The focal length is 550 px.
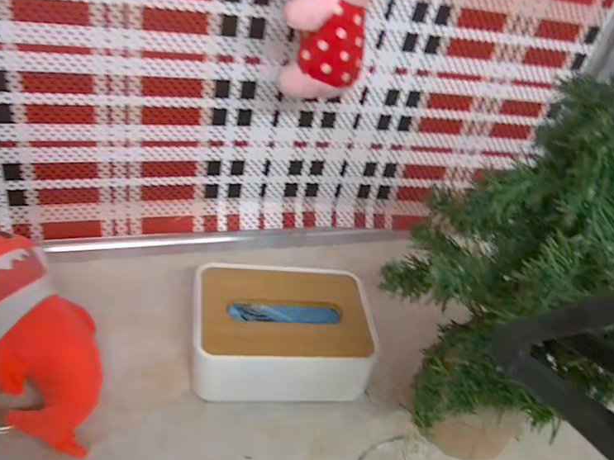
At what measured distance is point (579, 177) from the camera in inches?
15.67

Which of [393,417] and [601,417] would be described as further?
[393,417]

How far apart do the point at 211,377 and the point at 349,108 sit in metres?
0.374

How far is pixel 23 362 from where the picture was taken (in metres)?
0.464

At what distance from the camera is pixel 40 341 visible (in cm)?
46.6

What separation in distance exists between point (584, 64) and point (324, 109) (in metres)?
0.370

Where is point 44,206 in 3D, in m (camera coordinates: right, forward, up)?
(-0.311, 0.667, 0.023)

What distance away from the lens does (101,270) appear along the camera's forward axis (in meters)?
0.628

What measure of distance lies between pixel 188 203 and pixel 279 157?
5.21 inches

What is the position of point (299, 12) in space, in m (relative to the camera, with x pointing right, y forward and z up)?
(-0.006, 0.510, 0.177)

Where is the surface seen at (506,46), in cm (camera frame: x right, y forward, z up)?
(25.2, 72.9, 21.4)

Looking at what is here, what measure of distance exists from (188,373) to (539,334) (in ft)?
1.322

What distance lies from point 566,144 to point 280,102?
35.8cm

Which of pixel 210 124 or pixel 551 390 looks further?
pixel 210 124

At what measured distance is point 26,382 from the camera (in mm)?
489

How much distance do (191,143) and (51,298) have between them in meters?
0.261

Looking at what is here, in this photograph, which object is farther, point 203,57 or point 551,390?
point 203,57

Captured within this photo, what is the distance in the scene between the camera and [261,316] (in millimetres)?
543

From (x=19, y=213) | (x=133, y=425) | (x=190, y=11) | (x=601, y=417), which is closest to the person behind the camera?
(x=601, y=417)

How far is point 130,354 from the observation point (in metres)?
0.549

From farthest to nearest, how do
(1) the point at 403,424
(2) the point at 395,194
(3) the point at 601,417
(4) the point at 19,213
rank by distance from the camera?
(2) the point at 395,194
(4) the point at 19,213
(1) the point at 403,424
(3) the point at 601,417

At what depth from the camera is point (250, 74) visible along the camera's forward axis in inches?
25.64

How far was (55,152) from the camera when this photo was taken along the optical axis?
2.067 feet
